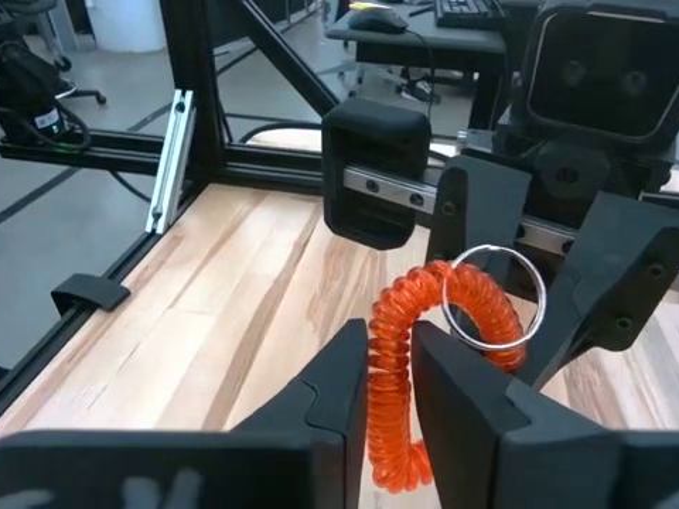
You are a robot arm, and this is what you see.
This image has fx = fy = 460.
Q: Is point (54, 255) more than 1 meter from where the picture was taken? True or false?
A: True.
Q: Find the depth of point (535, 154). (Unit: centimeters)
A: Estimated at 15.9 centimeters.
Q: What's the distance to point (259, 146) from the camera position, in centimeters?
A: Depth: 57.2 centimeters.
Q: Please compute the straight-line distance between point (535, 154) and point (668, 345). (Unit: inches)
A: Straight line: 11.3 inches.
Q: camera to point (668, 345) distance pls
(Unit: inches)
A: 13.8 inches from the camera.
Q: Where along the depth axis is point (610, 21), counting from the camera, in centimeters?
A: It's about 13.3 centimeters away.
